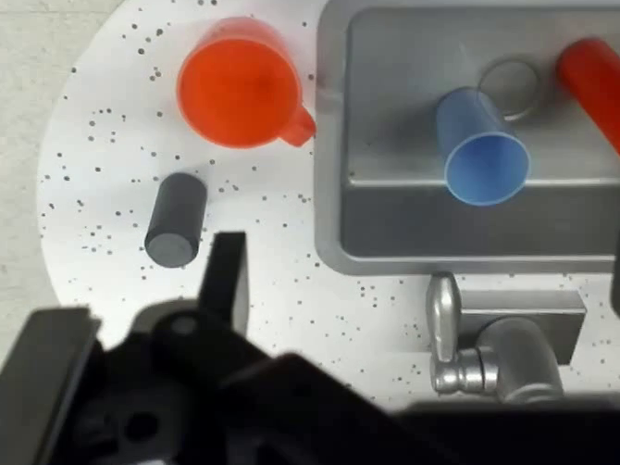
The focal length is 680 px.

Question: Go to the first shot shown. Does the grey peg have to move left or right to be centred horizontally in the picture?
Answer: right

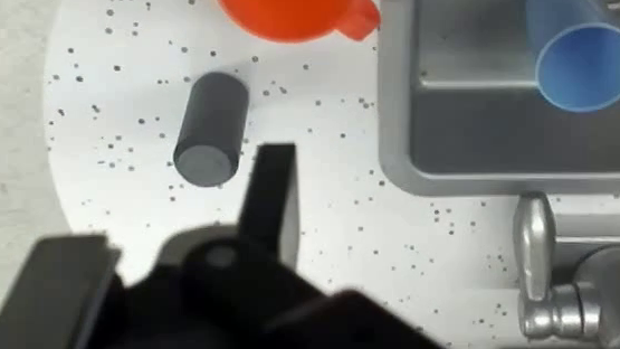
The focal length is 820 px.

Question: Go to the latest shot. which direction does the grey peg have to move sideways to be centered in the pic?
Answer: right

